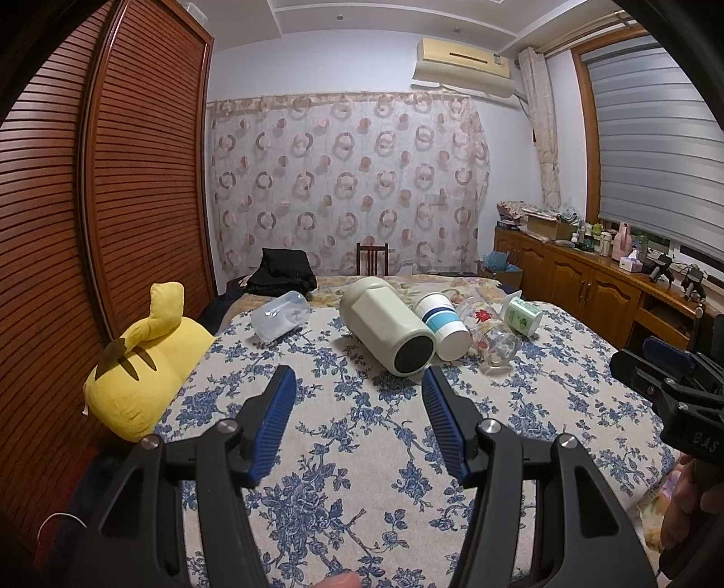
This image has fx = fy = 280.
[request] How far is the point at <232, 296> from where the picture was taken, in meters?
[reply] Roughly 1.167 m.
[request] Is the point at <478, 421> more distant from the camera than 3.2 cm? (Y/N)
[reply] Y.
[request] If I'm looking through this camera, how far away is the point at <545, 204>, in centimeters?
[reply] Roughly 181.6 cm from the viewpoint.
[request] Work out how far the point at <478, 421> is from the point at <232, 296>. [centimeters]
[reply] Approximately 125.5 cm.
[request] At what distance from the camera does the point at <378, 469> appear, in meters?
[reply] Its depth is about 0.206 m.
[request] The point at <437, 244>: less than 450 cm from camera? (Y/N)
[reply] Y.
